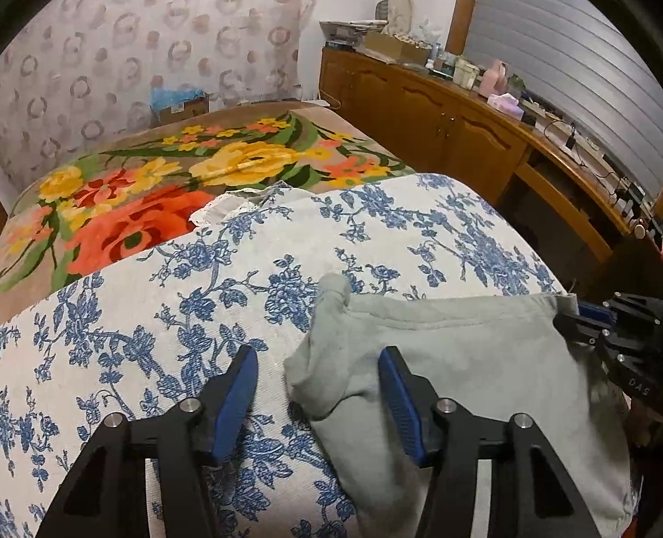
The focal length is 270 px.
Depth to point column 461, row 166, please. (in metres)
approximately 0.934 metres
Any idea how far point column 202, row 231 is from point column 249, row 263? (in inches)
approximately 1.5 inches
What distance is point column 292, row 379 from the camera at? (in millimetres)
approximately 97 millimetres
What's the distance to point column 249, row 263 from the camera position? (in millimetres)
approximately 136 millimetres
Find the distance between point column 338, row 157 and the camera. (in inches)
approximately 27.1 inches
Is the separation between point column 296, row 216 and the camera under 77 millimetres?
no
